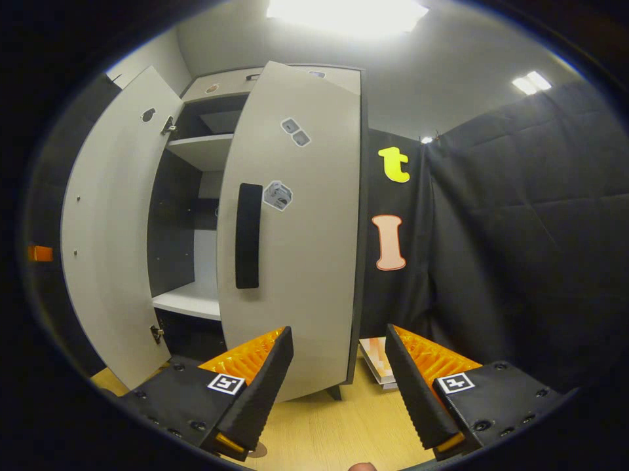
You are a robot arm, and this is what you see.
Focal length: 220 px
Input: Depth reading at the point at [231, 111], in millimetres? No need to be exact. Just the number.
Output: 503
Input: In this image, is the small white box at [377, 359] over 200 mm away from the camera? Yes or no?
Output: Yes.
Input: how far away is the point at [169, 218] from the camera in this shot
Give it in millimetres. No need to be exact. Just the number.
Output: 476
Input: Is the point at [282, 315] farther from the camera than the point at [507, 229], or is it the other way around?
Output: point at [507, 229]
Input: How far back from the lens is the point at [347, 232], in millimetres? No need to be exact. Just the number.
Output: 376
